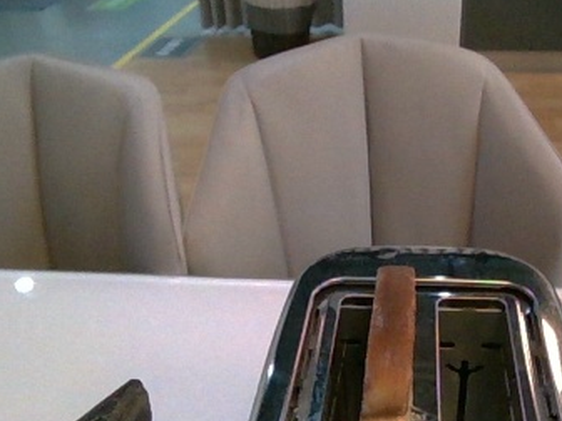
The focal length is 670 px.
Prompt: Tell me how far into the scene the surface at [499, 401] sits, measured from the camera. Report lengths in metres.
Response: About 0.360 m from the camera.

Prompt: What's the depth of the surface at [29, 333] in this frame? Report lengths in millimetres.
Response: 691 mm, roughly.

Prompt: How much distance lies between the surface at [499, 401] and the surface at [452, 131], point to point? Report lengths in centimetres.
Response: They're about 54.3 cm apart.

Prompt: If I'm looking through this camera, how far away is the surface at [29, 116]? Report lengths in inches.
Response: Estimated at 35.8 in.

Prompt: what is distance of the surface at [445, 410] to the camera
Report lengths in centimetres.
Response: Somewhere near 39.3 cm.

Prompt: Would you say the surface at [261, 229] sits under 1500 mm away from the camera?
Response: Yes

